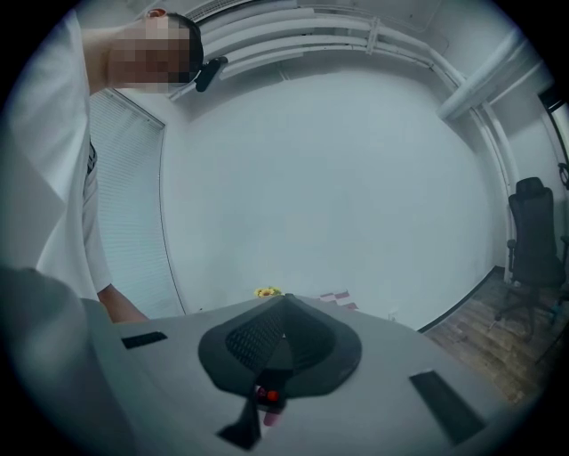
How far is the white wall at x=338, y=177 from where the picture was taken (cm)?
85.6

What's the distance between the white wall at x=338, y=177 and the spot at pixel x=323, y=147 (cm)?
25.5

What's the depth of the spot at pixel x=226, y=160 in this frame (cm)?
95.4

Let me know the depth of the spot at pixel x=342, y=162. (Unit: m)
0.855

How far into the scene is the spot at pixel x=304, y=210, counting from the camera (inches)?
34.5

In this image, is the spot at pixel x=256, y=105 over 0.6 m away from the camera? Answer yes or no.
yes

